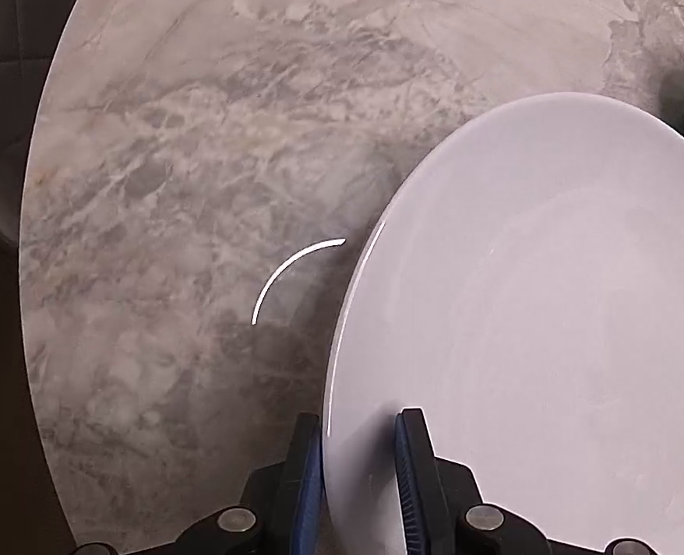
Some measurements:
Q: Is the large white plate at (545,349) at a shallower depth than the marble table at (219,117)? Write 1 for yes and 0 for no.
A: 1
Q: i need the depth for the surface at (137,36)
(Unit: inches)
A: 6.8 inches
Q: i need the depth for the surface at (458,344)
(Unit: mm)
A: 128 millimeters
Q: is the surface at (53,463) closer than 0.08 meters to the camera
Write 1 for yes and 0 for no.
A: 0
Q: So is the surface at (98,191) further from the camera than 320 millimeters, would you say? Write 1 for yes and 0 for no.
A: 0
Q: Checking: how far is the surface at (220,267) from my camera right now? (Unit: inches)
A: 6.6 inches
